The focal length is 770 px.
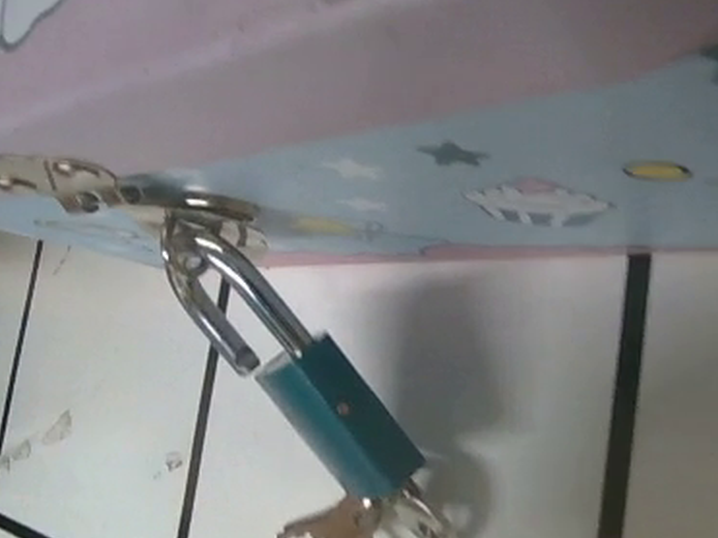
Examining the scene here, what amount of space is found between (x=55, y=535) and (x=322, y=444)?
0.425ft

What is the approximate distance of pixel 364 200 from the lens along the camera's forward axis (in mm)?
96

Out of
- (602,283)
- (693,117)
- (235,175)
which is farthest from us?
(602,283)

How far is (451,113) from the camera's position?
0.199ft

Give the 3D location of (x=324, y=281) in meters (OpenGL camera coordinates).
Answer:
(-0.007, -0.003, -0.155)

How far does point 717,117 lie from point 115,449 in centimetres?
17.2

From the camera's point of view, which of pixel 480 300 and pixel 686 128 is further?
pixel 480 300

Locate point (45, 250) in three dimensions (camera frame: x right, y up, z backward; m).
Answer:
(-0.095, 0.005, -0.246)

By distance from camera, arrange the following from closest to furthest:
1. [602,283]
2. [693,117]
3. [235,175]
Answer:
[693,117], [235,175], [602,283]

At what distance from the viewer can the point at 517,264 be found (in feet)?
0.40

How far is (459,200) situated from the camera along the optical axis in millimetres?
91

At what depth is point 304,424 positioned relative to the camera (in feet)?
0.37

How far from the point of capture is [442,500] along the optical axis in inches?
4.86

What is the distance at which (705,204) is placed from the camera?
82 mm

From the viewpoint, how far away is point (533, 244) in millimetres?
112

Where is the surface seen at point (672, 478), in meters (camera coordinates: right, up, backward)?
(0.042, -0.028, -0.098)

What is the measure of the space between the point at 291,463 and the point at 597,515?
0.07 metres

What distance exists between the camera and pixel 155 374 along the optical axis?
190 mm

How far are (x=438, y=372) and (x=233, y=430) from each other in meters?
0.06

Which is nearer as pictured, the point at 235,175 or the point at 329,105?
the point at 329,105

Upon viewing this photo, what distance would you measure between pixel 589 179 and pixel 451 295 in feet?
0.18

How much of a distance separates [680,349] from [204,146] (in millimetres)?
68

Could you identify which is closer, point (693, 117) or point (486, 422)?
point (693, 117)
